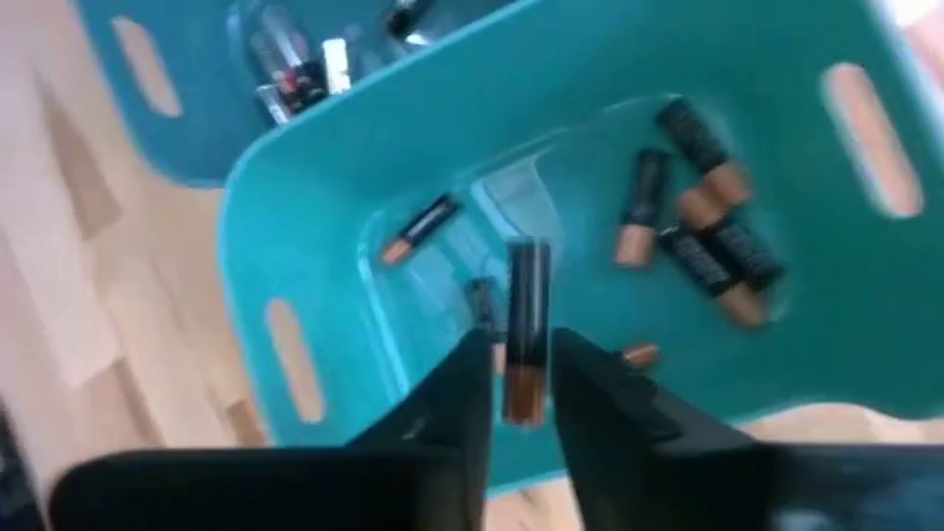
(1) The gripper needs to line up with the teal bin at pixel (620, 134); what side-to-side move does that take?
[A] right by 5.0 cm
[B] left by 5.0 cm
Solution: A
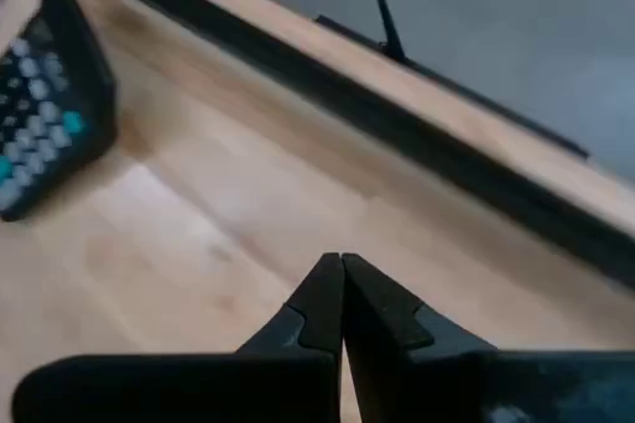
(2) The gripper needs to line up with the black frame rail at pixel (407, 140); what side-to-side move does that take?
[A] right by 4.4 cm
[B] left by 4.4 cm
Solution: A
